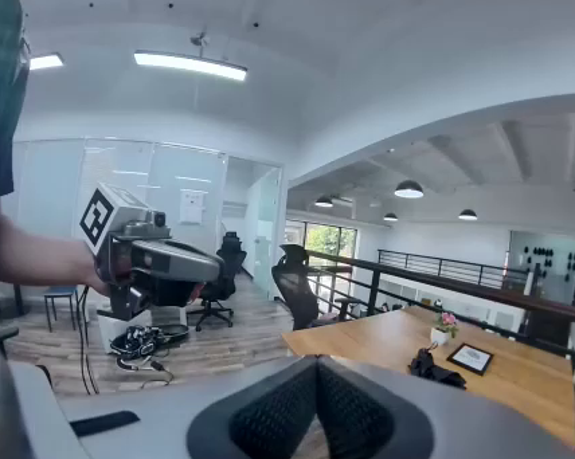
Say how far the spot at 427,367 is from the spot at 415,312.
About 0.74 m.
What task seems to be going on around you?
A person seems to be holding up a hand-held gripper device with a black-and-white marker on it, but the exact task isn't clear.
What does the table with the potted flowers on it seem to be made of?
Light brown wood
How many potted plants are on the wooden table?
There is one potted plant on the wooden table.
